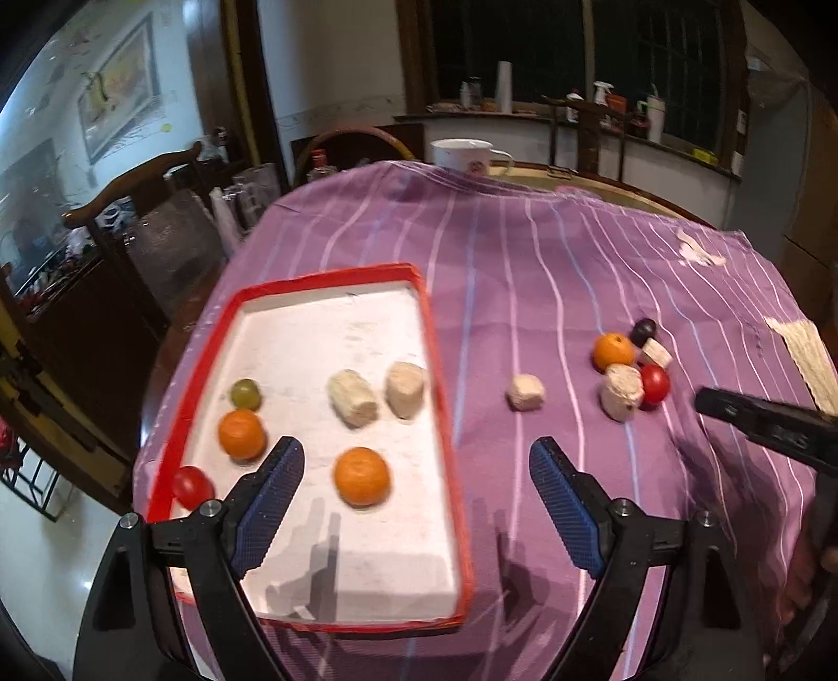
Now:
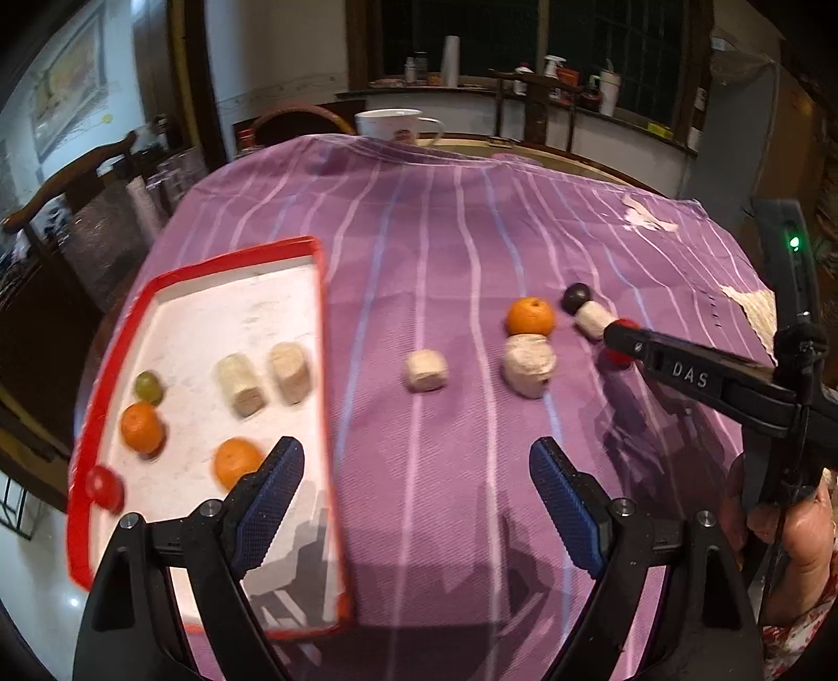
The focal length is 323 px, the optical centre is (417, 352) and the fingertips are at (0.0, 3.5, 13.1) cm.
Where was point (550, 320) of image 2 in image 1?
[630, 354]
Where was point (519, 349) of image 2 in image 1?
[616, 374]
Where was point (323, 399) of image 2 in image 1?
[437, 416]
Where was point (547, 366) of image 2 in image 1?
[636, 394]
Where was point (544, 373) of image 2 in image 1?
[632, 400]
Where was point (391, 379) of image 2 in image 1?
[495, 399]
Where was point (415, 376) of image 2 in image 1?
[520, 397]
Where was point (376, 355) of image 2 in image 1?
[479, 377]
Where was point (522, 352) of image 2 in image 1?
[617, 377]
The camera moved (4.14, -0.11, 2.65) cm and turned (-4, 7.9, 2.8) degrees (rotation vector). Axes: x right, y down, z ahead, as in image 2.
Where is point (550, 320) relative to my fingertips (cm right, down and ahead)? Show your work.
Match in image 1: (630, 354)
Lens distortion: too large to triangulate
Depth by eye ≈ 21.0 cm
Right of the camera ≈ 9.3 cm
Down from the camera ≈ -2.2 cm
From the fingertips = (right, down, depth) - fingertips = (9.3, -2.2, 21.0) - (0.0, 3.5, 13.1) = (9.3, -5.7, 7.9) cm
Between the fingers? no
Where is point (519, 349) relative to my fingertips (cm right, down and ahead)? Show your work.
Match in image 1: (616, 374)
Lens distortion: too large to triangulate
Depth by eye ≈ 19.1 cm
Right of the camera ≈ 6.3 cm
Down from the camera ≈ -0.2 cm
From the fingertips = (right, down, depth) - fingertips = (6.3, -0.2, 19.1) - (0.0, 3.5, 13.1) = (6.3, -3.7, 6.0) cm
Between the fingers? no
